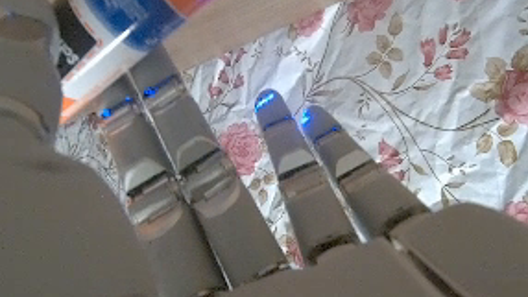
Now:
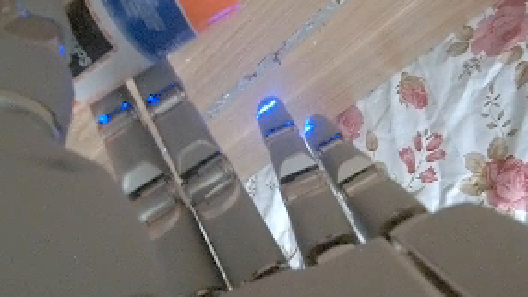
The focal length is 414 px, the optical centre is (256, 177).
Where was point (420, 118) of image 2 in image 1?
[452, 10]
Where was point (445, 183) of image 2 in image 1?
[458, 84]
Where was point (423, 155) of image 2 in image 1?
[444, 51]
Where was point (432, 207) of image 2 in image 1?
[438, 105]
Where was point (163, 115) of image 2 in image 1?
moved
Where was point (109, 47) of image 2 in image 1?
moved
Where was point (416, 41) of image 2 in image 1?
out of view
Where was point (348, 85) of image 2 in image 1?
out of view
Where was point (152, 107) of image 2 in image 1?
moved
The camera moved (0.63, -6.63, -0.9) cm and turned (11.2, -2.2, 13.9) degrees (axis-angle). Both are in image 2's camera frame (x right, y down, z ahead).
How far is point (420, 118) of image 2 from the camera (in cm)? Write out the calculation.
Match in image 1: (452, 10)
Lens distortion: small, but non-square pixels can throw off triangulation
Estimated depth ≈ 49.9 cm
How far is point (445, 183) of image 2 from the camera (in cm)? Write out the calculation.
Match in image 1: (458, 84)
Lens distortion: small, but non-square pixels can throw off triangulation
Estimated depth ≈ 48.0 cm
